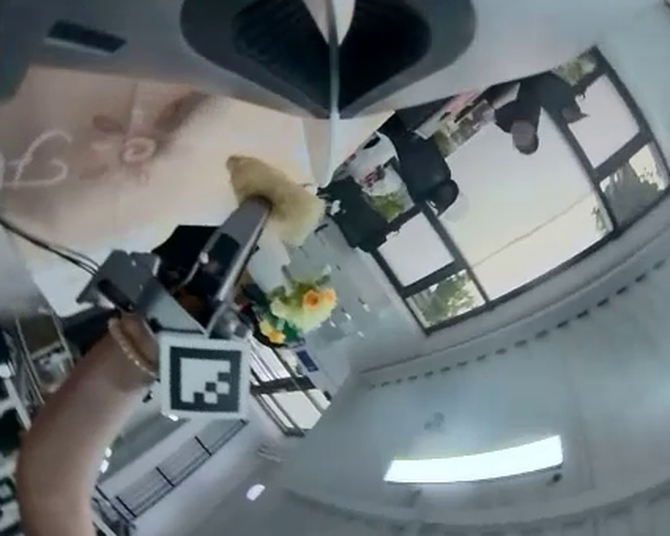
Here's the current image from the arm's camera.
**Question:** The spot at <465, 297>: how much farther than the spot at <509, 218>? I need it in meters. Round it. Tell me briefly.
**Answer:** Roughly 0.5m farther from the camera.

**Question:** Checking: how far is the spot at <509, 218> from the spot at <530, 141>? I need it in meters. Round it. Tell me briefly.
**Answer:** I'd say 1.1m.

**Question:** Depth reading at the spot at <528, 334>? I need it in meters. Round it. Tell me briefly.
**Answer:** Somewhere near 2.1m.

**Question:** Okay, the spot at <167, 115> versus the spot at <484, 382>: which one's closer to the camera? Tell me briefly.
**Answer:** The spot at <167, 115>, by the look of it.

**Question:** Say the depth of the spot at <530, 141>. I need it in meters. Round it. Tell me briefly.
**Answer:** 1.3m or so.

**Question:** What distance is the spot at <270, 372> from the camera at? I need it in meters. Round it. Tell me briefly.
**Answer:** 3.9m or so.

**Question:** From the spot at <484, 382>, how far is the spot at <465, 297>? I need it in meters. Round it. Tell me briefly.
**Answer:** ~1.0m

